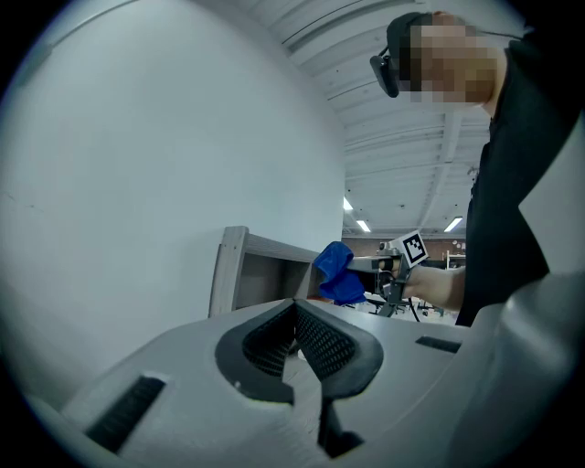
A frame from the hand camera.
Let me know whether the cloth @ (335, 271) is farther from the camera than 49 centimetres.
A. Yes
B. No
B.
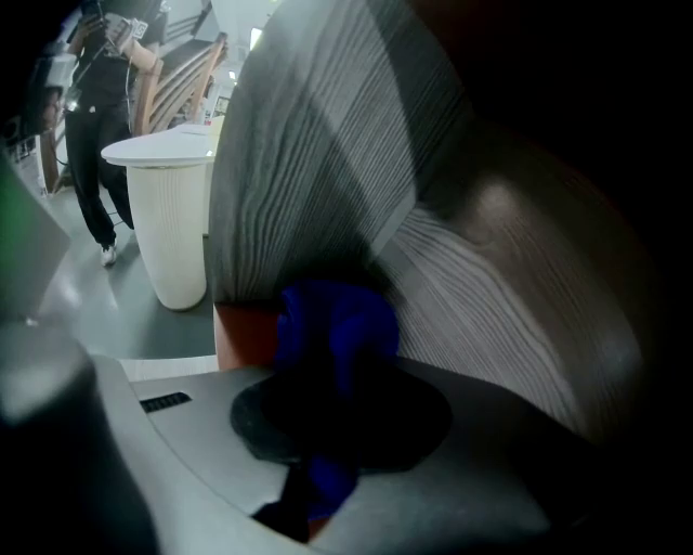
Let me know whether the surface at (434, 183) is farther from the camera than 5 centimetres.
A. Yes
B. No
A.
